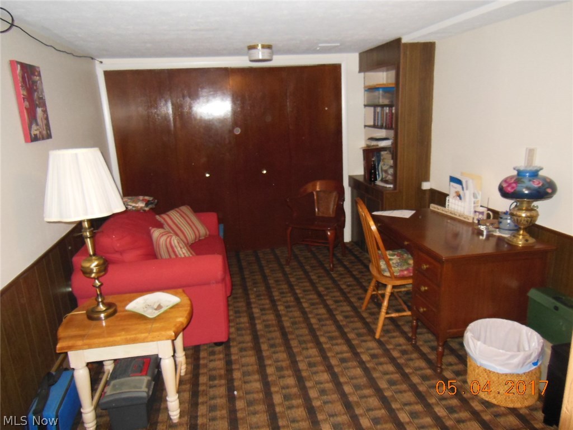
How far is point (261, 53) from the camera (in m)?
3.685
